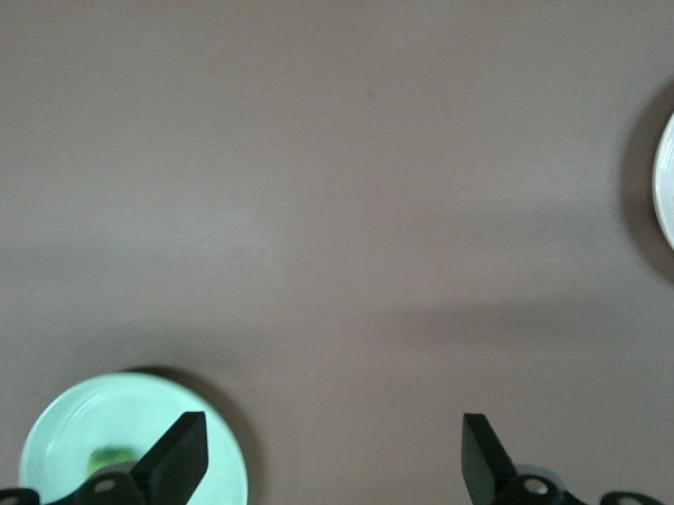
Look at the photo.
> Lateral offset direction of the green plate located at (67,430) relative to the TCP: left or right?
left
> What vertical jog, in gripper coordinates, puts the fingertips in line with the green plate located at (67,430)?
down by 0.098 m
